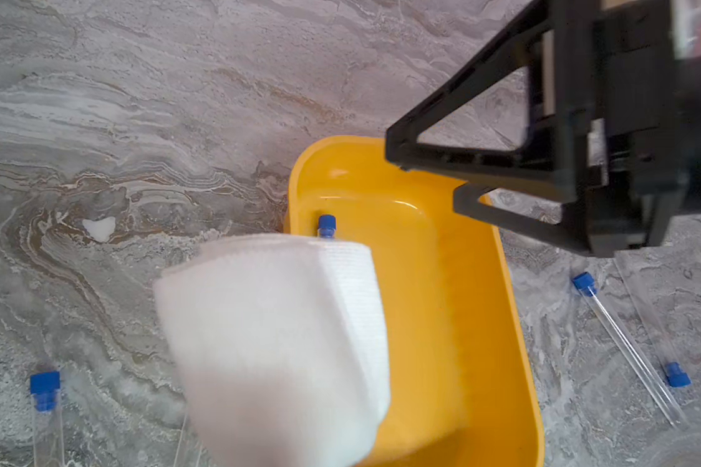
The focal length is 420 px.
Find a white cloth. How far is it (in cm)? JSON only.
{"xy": [272, 321], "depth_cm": 8.9}
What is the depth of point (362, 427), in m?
0.091
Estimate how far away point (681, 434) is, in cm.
39.6
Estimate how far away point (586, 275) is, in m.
0.405
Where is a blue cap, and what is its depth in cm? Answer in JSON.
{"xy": [47, 381], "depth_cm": 25.2}
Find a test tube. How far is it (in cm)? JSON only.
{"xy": [584, 280], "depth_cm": 40.5}
